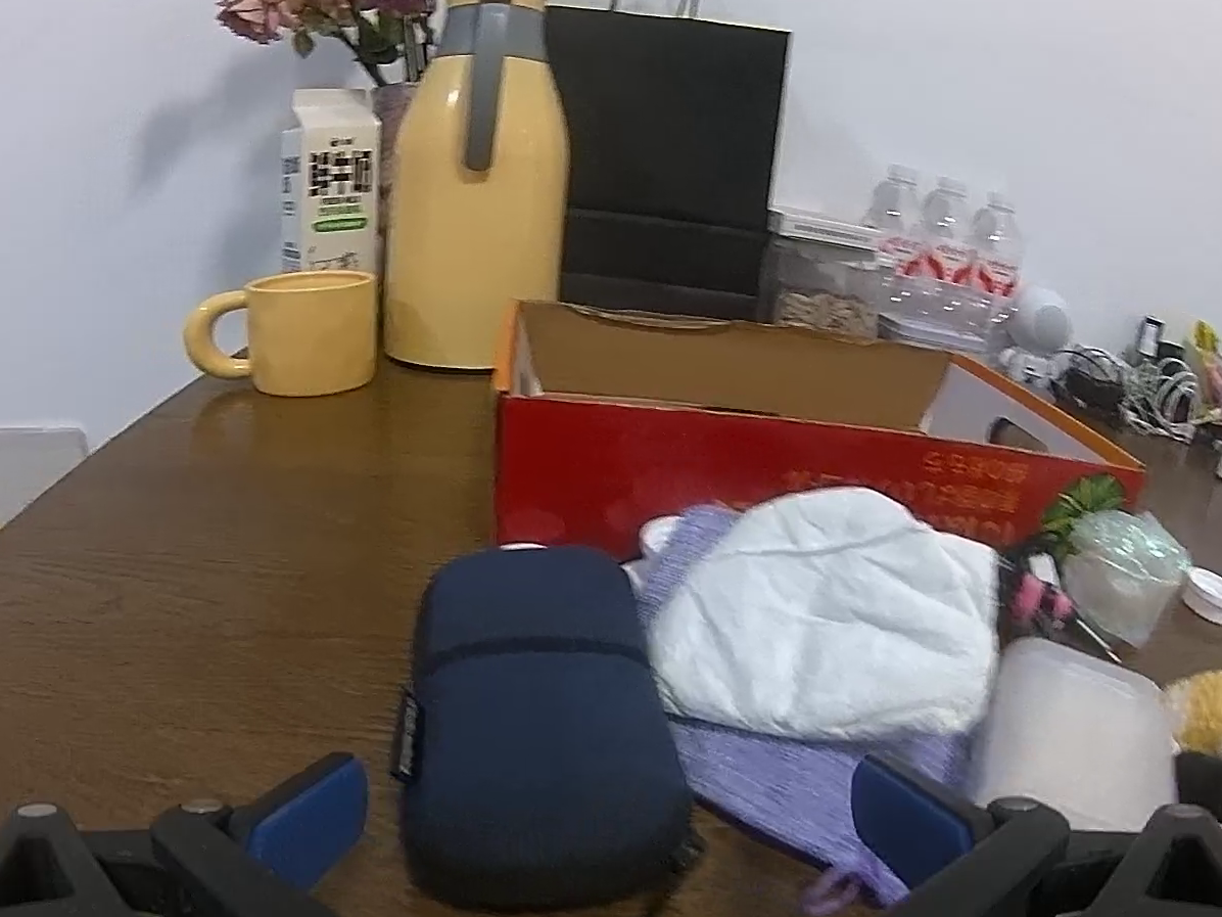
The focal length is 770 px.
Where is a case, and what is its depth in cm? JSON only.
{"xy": [529, 736], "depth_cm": 18.5}
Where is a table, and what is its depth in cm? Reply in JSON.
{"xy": [205, 603], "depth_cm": 26.6}
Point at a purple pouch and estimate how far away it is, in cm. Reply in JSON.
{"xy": [778, 777], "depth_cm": 20.1}
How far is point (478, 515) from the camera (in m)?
0.355
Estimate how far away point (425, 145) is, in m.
0.485
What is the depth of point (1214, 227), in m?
0.714
